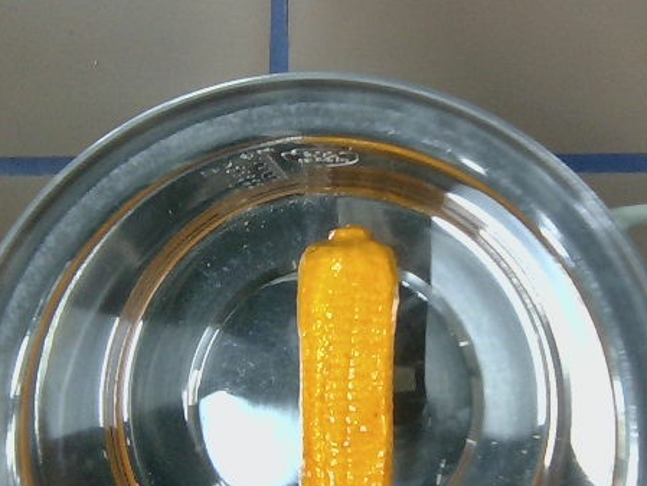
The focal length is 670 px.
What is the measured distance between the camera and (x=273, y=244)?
11.87 inches

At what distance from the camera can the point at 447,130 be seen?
21.9 centimetres

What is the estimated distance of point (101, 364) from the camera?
0.29 m

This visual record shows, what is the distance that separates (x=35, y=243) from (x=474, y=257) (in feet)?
0.55

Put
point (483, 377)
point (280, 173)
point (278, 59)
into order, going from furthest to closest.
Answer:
point (278, 59) → point (483, 377) → point (280, 173)

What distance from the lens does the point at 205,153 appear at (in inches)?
9.61

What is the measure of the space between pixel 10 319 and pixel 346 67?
0.662 ft

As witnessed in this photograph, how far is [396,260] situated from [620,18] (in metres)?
0.18

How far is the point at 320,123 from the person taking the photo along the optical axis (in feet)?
0.76

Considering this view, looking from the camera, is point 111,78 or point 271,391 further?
point 111,78

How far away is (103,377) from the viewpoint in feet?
0.95

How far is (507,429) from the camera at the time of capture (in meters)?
0.28

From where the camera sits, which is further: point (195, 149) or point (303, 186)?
point (303, 186)

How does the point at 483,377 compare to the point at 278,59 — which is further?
the point at 278,59

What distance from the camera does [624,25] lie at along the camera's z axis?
0.34 meters

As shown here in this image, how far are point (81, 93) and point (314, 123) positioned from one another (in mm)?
186

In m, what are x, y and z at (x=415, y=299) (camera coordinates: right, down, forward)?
(0.042, 0.026, 0.301)

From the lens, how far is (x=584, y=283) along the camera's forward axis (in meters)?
0.21

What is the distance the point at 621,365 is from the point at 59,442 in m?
0.21

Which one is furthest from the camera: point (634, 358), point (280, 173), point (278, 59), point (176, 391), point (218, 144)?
point (278, 59)

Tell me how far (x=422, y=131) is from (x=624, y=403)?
0.363 feet

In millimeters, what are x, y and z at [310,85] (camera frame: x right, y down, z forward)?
(-4, -52, 222)

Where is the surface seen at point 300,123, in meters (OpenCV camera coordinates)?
(-0.008, -0.041, 0.233)
